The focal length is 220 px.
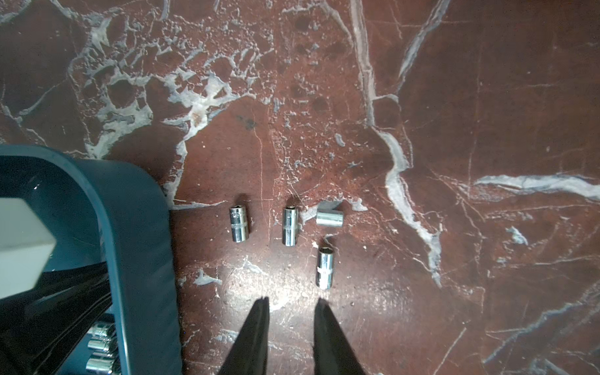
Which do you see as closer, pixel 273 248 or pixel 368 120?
pixel 368 120

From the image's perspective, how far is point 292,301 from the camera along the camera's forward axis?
0.601ft

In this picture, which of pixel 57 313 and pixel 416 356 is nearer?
pixel 57 313

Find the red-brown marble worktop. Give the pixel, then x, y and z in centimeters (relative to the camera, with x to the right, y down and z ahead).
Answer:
[491, 91], at (12.3, -5.8, 14.9)

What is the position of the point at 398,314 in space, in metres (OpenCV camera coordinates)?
(0.075, 0.091, 0.176)

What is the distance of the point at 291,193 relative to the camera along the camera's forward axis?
0.561 ft

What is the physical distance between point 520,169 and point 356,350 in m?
0.17

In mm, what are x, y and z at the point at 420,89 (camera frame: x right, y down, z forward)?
(80, -62, 152)

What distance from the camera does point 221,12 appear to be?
6.18 inches

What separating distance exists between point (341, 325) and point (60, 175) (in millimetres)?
267

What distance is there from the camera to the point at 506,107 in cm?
14.9

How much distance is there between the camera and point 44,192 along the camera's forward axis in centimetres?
18.5

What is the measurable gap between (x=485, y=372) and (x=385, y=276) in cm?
9.9

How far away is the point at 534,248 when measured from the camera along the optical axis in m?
0.16

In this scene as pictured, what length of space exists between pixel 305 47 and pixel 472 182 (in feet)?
0.47

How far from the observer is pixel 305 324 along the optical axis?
0.606ft

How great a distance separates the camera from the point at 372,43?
15.1 centimetres
